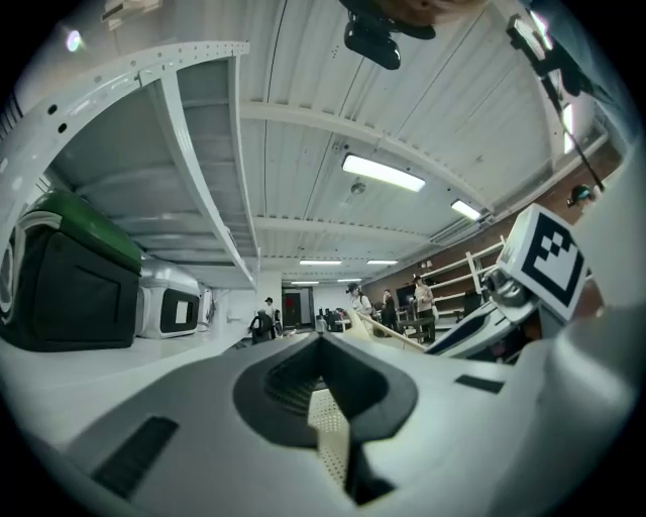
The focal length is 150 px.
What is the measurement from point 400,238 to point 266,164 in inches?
135.20

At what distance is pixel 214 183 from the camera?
738mm

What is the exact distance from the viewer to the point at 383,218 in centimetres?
309.2

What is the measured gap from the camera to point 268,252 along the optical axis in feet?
13.691

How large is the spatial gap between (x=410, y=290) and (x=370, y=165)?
183.78 inches

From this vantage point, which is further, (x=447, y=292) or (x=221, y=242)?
(x=447, y=292)

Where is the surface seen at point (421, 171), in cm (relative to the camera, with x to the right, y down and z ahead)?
(151.9, -133.2, 187.6)

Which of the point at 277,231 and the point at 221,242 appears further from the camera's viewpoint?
the point at 277,231

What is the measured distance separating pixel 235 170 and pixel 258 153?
1.181 m

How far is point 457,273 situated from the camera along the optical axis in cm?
350.1

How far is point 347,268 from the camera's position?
17.303ft

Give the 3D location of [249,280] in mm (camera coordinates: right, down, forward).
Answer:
(-591, 178, 1183)

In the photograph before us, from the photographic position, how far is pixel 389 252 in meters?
4.990

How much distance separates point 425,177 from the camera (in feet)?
6.504

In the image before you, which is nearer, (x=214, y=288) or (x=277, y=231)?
(x=214, y=288)

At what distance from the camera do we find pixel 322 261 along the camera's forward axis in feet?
13.755

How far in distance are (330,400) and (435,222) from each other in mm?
4356
